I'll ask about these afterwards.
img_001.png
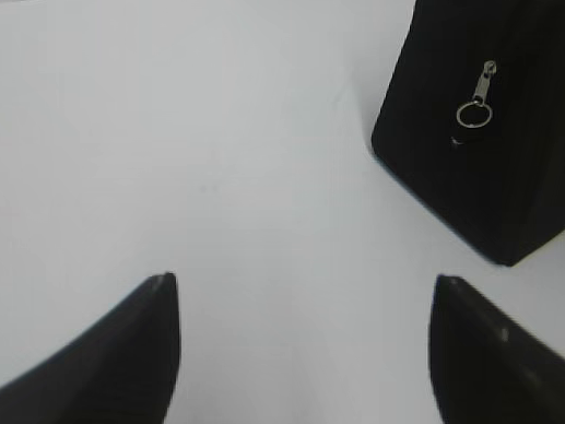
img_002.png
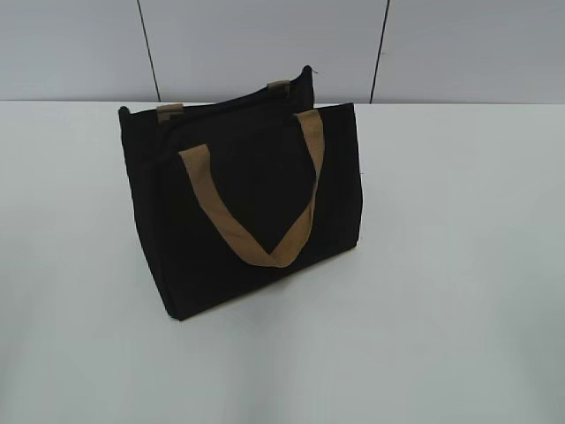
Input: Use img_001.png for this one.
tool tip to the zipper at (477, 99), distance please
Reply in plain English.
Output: The zipper at (477, 99) lies roughly 295 mm from the fingertips.
